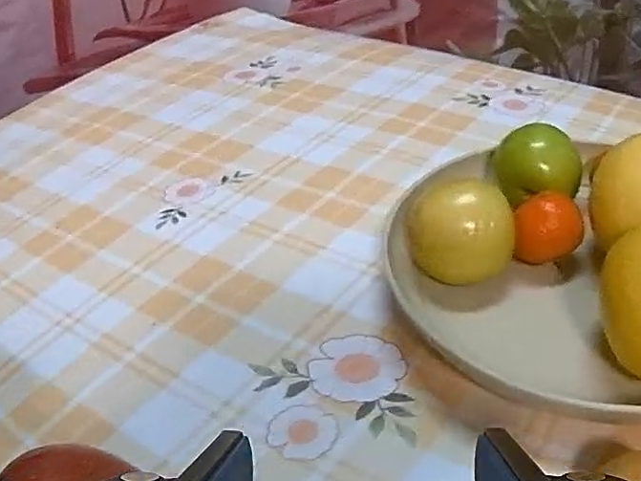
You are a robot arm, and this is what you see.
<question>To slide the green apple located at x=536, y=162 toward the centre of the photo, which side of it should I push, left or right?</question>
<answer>right</answer>
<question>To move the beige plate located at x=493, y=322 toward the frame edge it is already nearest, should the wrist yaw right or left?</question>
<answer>left</answer>
